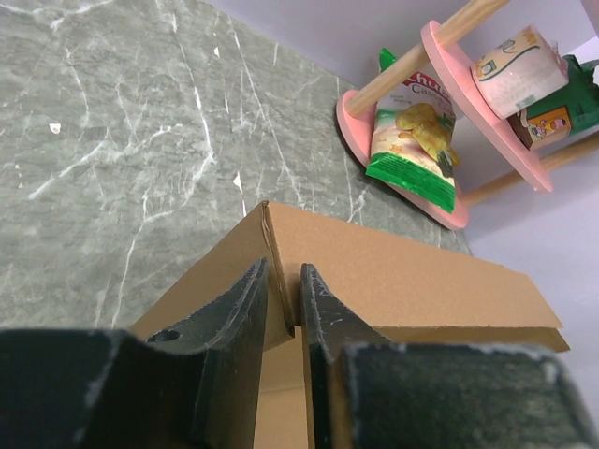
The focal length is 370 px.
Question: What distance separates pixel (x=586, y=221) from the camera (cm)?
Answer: 68.7 centimetres.

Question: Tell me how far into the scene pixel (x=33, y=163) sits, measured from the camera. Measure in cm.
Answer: 27.6 centimetres.

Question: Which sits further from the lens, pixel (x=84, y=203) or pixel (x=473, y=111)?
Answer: Pixel (x=473, y=111).

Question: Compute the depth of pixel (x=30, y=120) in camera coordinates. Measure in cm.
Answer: 28.7 centimetres.

